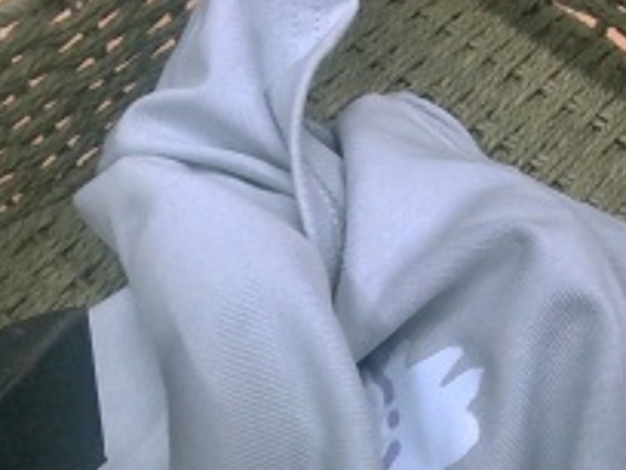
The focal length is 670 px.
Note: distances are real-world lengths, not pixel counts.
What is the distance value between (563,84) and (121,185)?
15.7cm

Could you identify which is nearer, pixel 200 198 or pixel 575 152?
pixel 200 198

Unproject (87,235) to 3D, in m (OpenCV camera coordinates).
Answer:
(-0.070, 0.000, 0.210)

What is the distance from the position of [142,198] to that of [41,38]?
6.6cm

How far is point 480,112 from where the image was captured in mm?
225

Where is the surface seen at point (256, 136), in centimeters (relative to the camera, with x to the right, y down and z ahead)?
(-1.2, -2.2, 15.2)

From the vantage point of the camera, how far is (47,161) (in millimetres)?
210

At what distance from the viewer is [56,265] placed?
207mm

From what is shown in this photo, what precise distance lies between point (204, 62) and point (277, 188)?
0.040m

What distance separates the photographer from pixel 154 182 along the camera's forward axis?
0.141m

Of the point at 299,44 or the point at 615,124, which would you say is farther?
the point at 615,124

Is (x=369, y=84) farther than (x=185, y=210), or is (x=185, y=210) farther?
(x=369, y=84)

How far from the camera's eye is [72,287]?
0.202 meters

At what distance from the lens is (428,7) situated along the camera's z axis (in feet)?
0.821

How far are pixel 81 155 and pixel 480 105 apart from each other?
0.132m

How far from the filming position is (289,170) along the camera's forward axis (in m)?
0.149

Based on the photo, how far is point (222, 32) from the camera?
0.167m

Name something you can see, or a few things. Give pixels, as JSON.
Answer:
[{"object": "cloth", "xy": [375, 379]}]
